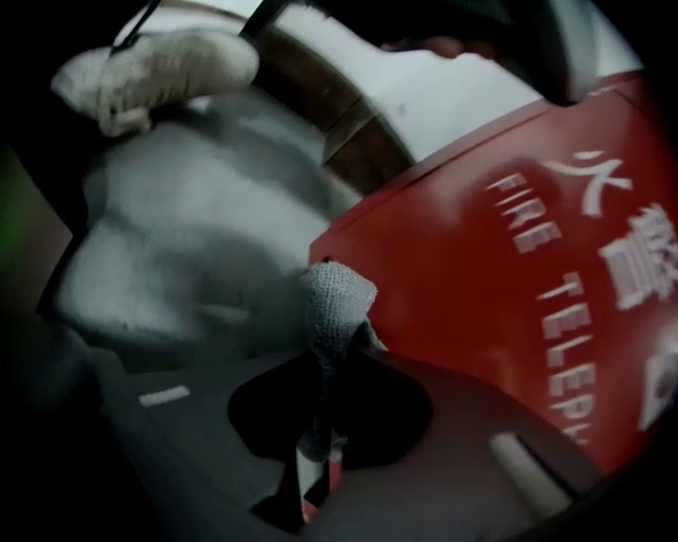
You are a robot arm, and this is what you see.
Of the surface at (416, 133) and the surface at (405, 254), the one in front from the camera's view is the surface at (405, 254).
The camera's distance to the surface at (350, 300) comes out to 97 mm.
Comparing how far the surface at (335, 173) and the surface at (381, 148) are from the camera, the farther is the surface at (335, 173).
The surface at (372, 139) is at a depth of 248 mm.
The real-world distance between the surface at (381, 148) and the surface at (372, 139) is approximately 27 mm.
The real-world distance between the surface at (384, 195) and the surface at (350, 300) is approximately 102 mm.
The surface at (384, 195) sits 139 mm from the camera.
